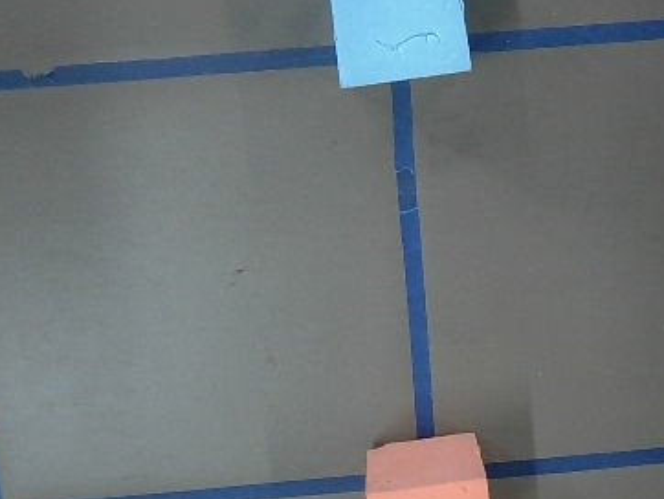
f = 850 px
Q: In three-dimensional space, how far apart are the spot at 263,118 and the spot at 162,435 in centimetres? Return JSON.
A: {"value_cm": 18.4}
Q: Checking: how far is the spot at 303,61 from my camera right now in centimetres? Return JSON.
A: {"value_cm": 43.6}
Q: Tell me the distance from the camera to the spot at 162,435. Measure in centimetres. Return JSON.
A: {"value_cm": 48.3}
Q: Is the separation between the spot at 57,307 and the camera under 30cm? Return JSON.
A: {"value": false}
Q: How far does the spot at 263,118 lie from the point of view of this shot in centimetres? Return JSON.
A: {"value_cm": 44.3}
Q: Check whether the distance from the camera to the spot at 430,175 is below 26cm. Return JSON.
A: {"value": false}
